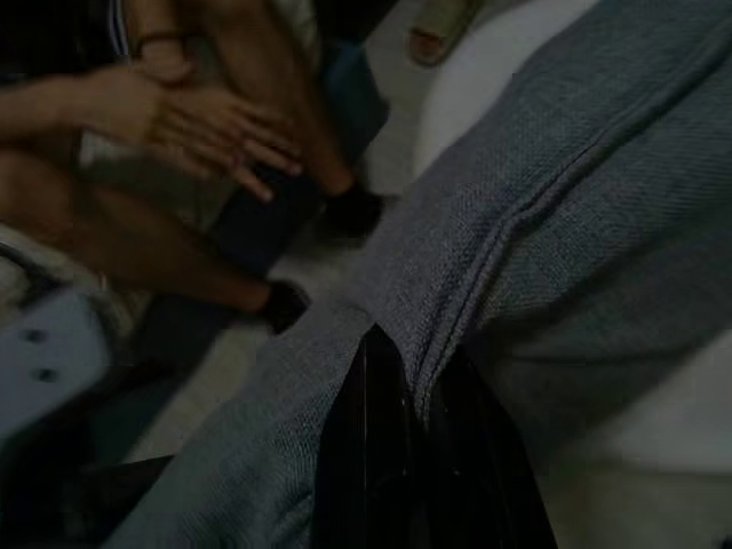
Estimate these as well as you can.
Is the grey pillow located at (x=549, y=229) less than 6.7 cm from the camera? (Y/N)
N
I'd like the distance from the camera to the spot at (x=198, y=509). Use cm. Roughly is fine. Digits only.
11
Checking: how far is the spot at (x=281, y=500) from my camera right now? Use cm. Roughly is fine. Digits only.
10
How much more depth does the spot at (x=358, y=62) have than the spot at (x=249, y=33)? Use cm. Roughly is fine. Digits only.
24
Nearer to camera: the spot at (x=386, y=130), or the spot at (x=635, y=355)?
spot at (x=635, y=355)
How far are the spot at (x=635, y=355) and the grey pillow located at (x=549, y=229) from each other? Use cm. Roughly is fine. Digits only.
6
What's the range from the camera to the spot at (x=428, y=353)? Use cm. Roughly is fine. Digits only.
8
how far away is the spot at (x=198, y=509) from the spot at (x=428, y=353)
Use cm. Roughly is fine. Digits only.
7
